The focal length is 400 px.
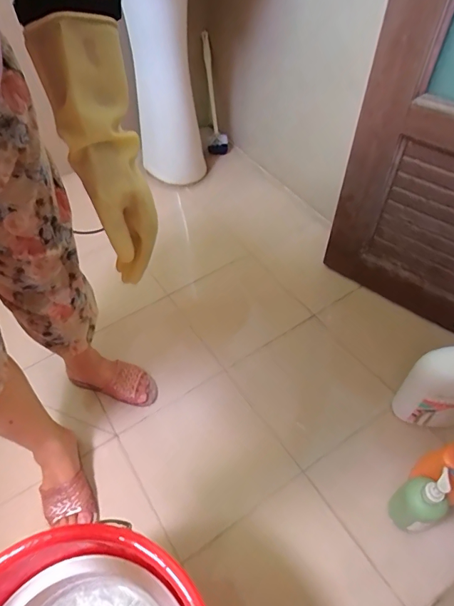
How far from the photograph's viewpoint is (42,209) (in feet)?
1.98

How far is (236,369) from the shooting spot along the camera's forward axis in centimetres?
102.6

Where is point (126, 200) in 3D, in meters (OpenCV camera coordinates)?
(-0.108, -0.110, 0.429)

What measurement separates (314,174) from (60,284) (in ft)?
2.59

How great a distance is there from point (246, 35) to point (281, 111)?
0.882ft

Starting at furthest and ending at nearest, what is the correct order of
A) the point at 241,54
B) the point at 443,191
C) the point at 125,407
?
the point at 241,54 > the point at 125,407 > the point at 443,191

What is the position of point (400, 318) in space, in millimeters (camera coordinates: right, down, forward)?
(493, 45, 1142)

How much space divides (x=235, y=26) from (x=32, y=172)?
107.3 centimetres

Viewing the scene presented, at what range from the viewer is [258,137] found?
1424mm

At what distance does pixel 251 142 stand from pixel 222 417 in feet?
3.28

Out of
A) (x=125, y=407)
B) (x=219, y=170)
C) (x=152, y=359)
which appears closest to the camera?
(x=125, y=407)

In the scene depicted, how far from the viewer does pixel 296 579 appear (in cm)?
76.2

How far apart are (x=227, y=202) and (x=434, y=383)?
92.8 cm

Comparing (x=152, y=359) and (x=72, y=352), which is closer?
(x=72, y=352)

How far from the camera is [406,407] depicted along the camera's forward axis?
2.893 ft

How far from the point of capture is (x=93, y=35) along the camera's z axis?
0.36 metres

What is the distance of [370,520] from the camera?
0.80 meters

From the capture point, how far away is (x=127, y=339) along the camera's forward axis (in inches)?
44.68

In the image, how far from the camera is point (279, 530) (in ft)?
2.69

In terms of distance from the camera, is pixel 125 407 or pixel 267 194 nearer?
pixel 125 407

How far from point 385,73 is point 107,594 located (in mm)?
993

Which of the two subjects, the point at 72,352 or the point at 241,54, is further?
the point at 241,54

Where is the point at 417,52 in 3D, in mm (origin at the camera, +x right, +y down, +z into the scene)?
(322, -423, 679)
